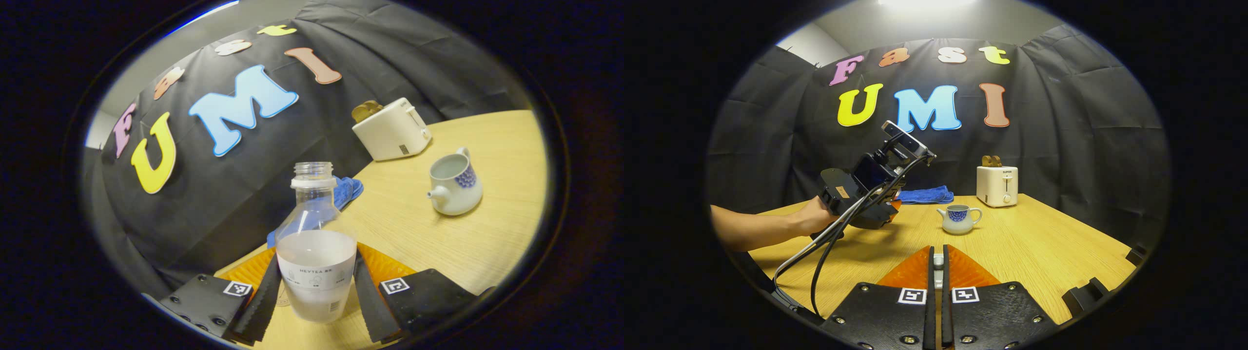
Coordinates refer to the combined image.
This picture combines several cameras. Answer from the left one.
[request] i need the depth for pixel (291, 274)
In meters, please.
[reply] about 0.085 m
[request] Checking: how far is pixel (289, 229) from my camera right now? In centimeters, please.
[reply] about 9.7 cm
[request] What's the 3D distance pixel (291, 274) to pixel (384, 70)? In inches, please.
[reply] about 36.1 in
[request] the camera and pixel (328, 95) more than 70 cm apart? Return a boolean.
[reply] false
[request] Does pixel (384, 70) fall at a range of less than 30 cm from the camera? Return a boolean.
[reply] false
